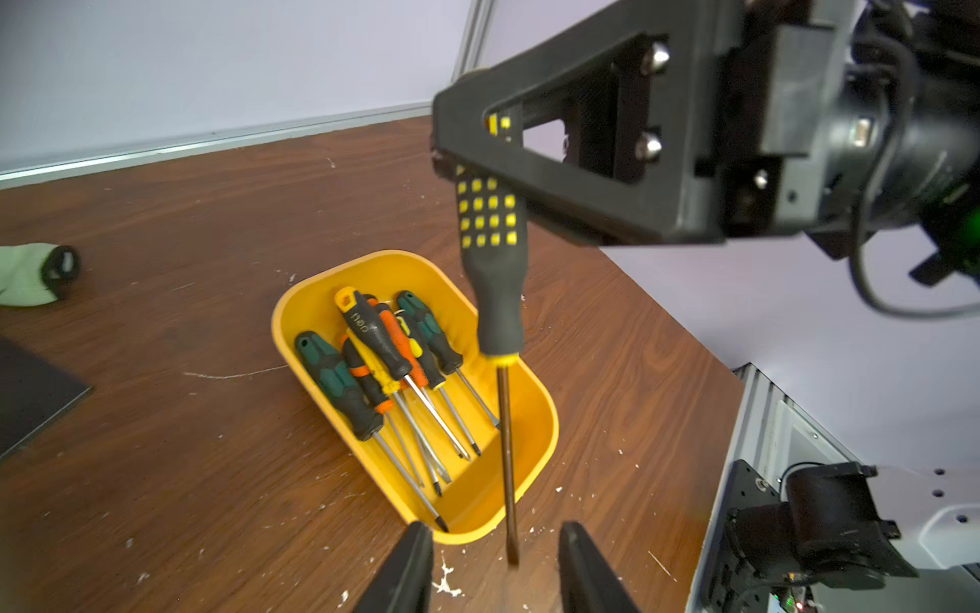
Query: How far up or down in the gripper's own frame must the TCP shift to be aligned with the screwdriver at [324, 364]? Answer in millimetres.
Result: Go 72mm down.
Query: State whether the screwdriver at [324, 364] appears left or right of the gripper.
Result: For the screwdriver at [324, 364], it's left.
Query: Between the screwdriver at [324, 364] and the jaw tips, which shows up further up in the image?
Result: The screwdriver at [324, 364] is further up in the image.
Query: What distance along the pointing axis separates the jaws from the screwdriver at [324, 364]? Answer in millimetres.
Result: The screwdriver at [324, 364] is 192mm ahead.
